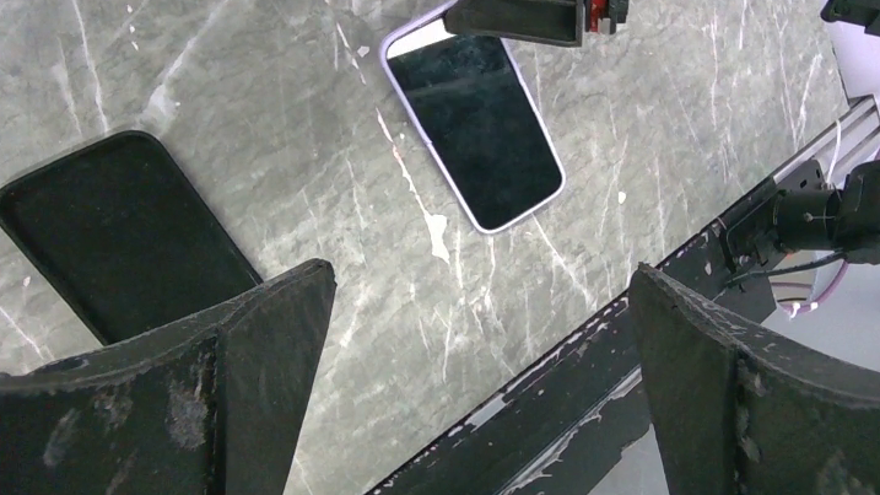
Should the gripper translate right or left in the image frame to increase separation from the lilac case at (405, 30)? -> right
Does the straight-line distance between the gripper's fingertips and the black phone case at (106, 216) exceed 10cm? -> yes
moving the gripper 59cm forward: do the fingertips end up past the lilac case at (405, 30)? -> yes
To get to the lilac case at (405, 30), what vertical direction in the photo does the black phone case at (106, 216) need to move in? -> up
